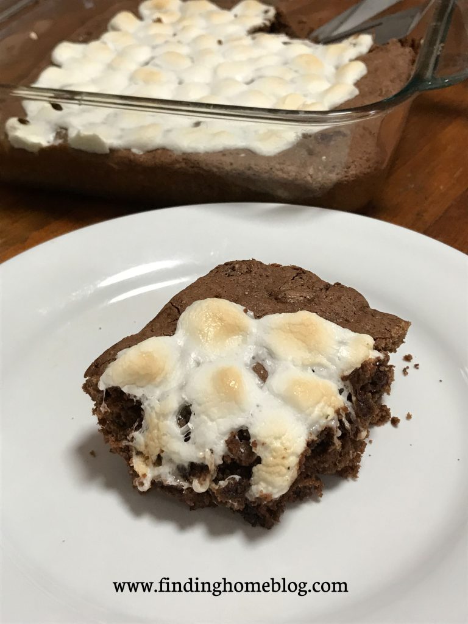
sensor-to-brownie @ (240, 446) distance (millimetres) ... 211
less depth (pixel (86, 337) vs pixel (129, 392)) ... pixel (129, 392)
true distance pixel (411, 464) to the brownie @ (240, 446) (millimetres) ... 50
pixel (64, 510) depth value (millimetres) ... 228
